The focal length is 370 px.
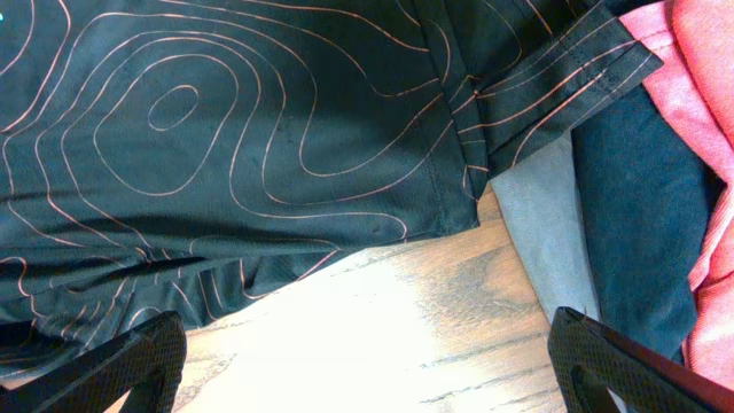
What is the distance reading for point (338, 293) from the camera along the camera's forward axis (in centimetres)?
21.3

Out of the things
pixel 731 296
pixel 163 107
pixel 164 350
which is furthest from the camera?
pixel 163 107

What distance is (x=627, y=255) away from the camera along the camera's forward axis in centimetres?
16.6

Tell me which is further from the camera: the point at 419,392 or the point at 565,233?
the point at 419,392

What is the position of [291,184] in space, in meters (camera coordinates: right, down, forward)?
(-0.036, -0.011, 0.190)

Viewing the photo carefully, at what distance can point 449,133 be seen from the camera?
0.592 ft

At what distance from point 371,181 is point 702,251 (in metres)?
0.143

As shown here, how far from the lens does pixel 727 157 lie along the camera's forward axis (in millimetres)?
137

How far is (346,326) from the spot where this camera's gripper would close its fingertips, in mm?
126

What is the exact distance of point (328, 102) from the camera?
7.37 inches

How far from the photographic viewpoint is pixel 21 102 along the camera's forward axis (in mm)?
200

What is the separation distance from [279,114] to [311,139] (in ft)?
0.070

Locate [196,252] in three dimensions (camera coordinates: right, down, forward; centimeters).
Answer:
(-8.9, 2.6, 19.8)

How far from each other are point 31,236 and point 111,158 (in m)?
0.065

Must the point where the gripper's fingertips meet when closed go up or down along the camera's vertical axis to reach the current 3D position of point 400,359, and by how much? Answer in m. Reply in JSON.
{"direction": "down", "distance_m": 0.055}

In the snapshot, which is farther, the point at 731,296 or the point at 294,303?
the point at 294,303

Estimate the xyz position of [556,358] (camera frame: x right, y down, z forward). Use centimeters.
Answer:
(4.8, 3.8, 9.2)

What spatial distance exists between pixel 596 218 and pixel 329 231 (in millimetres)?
130

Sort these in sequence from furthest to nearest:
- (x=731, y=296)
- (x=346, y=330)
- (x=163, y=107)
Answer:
(x=346, y=330) → (x=163, y=107) → (x=731, y=296)

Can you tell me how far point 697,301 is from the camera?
16.0 centimetres

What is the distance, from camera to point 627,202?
0.163 meters

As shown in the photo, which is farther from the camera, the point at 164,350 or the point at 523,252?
the point at 523,252

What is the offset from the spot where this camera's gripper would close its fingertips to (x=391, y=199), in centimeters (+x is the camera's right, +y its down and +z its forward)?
(1.4, -3.8, 9.0)

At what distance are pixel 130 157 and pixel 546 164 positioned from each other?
217mm

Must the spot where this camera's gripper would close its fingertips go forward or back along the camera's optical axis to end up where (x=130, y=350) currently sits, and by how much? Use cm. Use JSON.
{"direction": "back", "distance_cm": 1.9}

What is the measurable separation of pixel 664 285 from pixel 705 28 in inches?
4.04

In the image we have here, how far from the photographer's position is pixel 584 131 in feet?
0.574
